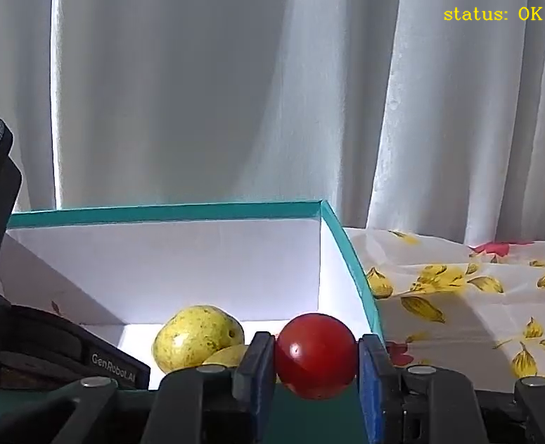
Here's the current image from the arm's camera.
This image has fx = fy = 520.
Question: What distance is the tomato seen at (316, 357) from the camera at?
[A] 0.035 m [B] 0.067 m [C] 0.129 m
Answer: C

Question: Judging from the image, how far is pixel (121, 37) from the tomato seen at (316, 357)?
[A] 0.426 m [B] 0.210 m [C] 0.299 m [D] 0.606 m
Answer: A

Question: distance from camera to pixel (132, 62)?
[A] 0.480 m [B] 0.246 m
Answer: A

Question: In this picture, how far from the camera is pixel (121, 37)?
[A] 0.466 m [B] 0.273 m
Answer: A

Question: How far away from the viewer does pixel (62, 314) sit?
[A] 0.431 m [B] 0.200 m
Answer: A

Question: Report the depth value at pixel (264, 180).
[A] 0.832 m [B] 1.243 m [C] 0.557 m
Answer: C

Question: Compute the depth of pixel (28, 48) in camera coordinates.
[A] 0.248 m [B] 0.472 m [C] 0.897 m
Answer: B

